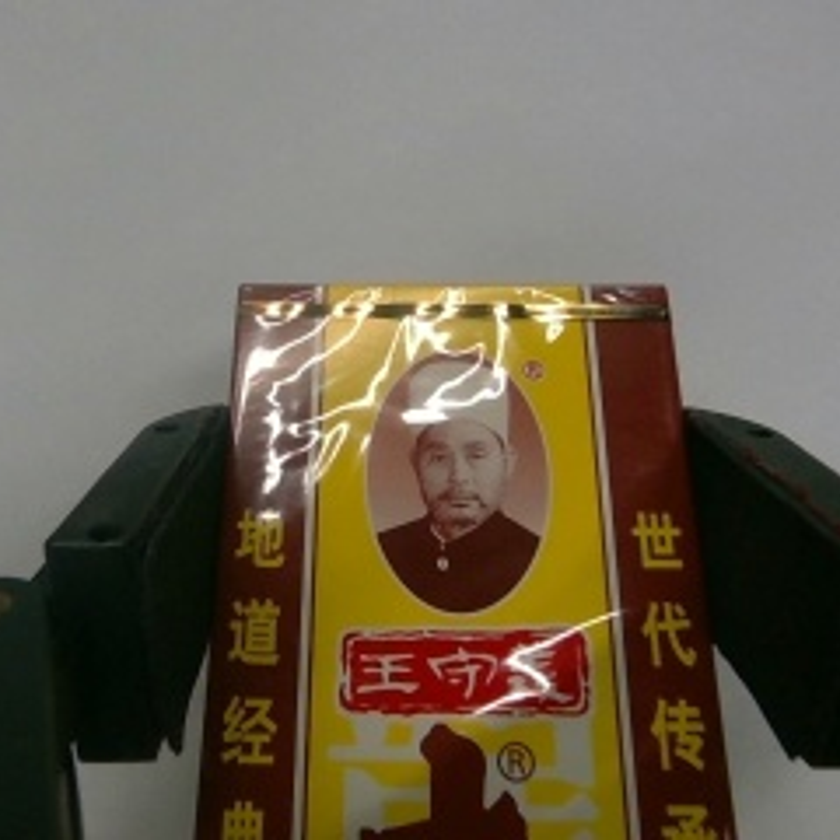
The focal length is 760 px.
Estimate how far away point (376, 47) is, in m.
0.158
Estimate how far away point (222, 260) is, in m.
0.139
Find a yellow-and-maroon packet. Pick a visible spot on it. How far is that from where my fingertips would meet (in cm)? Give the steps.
Where the fingertips would meet: at (443, 470), depth ~ 11.4 cm
Yellow-and-maroon packet: at (463, 687), depth ~ 8.7 cm
Forward = object depth - fingertip depth = 8.7 - 11.4 = -2.7 cm
Right of the fingertips ~ 0.0 cm
Down from the fingertips ~ 2.3 cm
Distance = sqrt(forward**2 + right**2 + down**2) = sqrt((-2.7)**2 + 0.0**2 + 2.3**2) = 3.5 cm
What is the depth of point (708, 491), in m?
0.084
